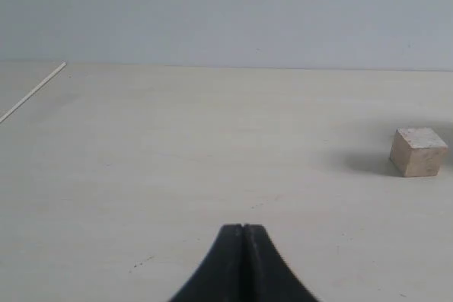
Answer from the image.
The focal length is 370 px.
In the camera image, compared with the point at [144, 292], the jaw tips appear higher.
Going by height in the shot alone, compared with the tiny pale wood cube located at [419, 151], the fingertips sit lower.
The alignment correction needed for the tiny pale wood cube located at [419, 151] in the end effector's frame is 19 cm to the right and 7 cm down.
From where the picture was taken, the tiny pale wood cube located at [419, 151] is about 40 cm away.
